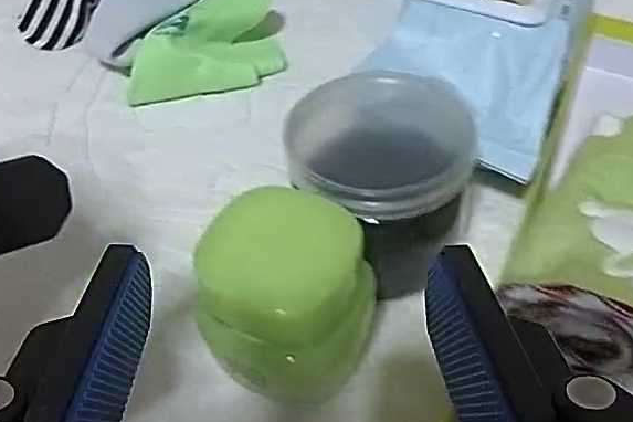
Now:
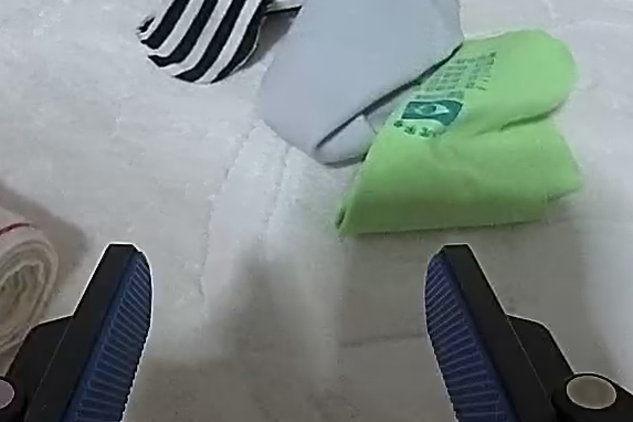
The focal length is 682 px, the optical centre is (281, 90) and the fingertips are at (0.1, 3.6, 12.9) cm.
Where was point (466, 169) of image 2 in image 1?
[198, 56]
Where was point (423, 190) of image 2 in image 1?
[171, 70]
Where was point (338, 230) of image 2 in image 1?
[128, 104]
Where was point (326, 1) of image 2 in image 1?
out of view
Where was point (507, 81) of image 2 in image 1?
[220, 3]
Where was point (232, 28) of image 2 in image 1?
[70, 12]
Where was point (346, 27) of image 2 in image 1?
out of view
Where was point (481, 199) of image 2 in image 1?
[211, 73]
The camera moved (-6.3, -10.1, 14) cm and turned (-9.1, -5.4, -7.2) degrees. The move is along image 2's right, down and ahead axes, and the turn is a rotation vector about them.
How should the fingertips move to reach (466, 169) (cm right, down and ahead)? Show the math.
Match in image 1: (198, 56)
Lens distortion: small
Corrected for the turn = (198, 56) rotated by (9.1, 5.4, 7.2) degrees = (273, -60)
Disparity in y = -60 - 169 = -229 px
Pixels from centre = -60 - 90 = -150 px
Depth = (focal length * move down - pixels from centre * move ahead) / disparity = (682 * (-10.1) - (-150) * 14) / (-229) = (-6888.2 - (-2100)) / (-229) = -4788.2 / (-229) = 20.9 cm
Right of the camera: about 5.9 cm
Down from the camera: about 2.5 cm
Offset = (right, down, depth) - fingertips = (5.9, 2.5, 20.9) - (0.1, 3.6, 12.9) = (5.8, -1.1, 8.0) cm
Would closing now pinch that exact spot? no
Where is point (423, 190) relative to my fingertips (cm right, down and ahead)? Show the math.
Match in image 1: (171, 70)
Lens distortion: small
Corrected for the turn = (171, 70) rotated by (9.1, 5.4, 7.2) degrees = (245, -49)
Disparity in y = -49 - 190 = -239 px
Pixels from centre = -49 - 90 = -139 px
Depth = (focal length * move down - pixels from centre * move ahead) / disparity = (682 * (-10.1) - (-139) * 14) / (-239) = (-6888.2 - (-1946)) / (-239) = -4942.2 / (-239) = 20.7 cm
Right of the camera = (x - centre x) * depth / focal length = (423 - 281) * 20.7 / 682 = 4.3 cm
Down from the camera = (y - centre y) * depth / focal length = (190 - 90) * 20.7 / 682 = 3.0 cm
Offset = (right, down, depth) - fingertips = (4.3, 3.0, 20.7) - (0.1, 3.6, 12.9) = (4.2, -0.6, 7.8) cm
Would closing now pinch that exact spot? no
